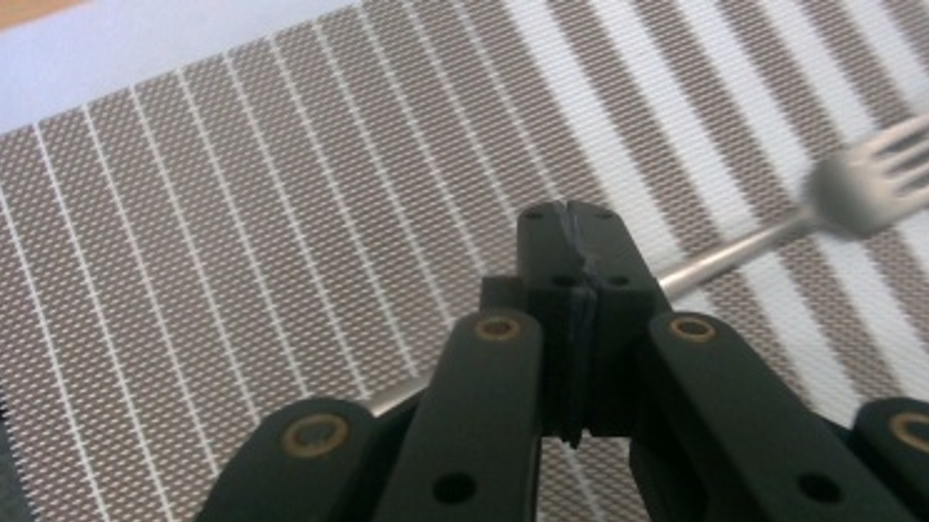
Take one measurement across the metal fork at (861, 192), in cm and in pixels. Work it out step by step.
Actual size ≈ 2.4 cm
Edge pixels: (841, 151), (882, 232)
Size in the image = sqrt((882 - 841)^2 + (232 - 151)^2) = 91 px
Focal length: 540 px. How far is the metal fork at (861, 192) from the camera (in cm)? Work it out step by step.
Distance = focal length * actual size / size in the image = 540 * 2.4 / 91 = 14.2 cm
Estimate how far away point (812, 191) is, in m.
0.144
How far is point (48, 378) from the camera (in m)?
0.128
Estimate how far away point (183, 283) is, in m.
0.133
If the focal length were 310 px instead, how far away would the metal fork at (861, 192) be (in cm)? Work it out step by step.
Distance = focal length * actual size / size in the image = 310 * 2.4 / 91 = 8.2 cm
